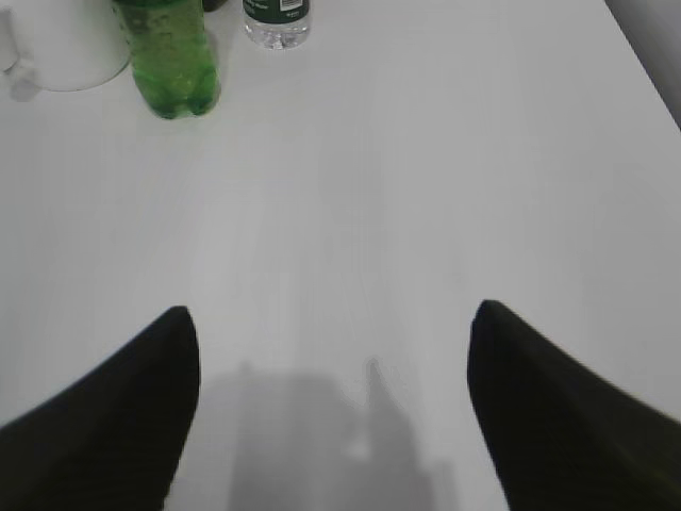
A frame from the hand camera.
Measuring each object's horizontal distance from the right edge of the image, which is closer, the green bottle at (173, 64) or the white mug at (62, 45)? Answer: the green bottle
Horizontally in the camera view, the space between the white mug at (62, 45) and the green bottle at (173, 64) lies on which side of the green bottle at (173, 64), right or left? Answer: left
